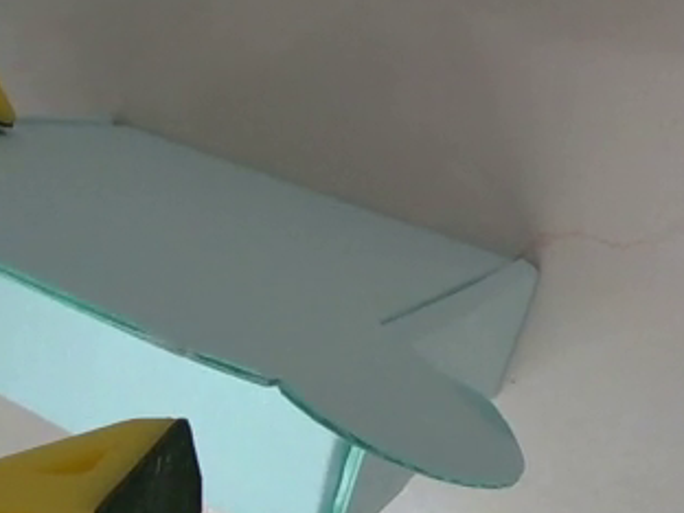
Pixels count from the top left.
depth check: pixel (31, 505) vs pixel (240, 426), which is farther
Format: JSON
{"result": "pixel (240, 426)"}
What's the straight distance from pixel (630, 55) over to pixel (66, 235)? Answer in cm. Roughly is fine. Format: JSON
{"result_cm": 15}
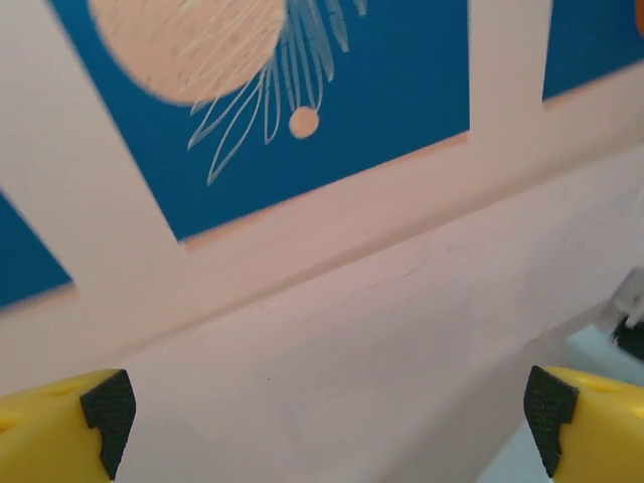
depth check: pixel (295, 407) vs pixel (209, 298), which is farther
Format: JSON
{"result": "pixel (209, 298)"}
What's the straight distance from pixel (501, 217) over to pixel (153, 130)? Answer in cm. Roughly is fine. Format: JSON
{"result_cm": 48}
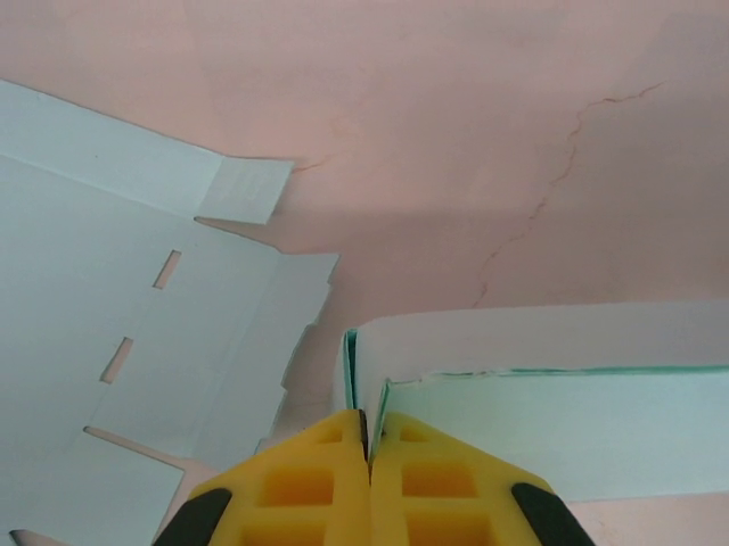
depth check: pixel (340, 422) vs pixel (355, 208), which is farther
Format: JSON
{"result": "pixel (355, 208)"}
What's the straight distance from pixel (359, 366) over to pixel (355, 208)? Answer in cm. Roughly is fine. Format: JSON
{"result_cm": 14}
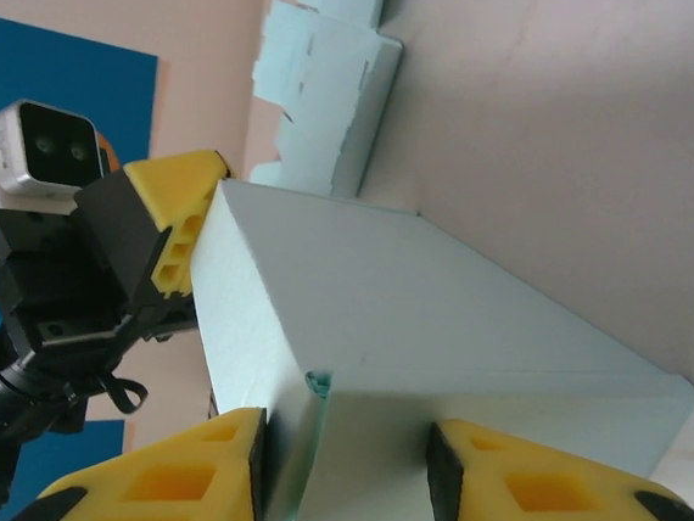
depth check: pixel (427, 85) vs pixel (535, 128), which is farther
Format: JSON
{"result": "pixel (427, 85)"}
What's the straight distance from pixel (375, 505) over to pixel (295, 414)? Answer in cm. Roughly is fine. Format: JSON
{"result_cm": 3}
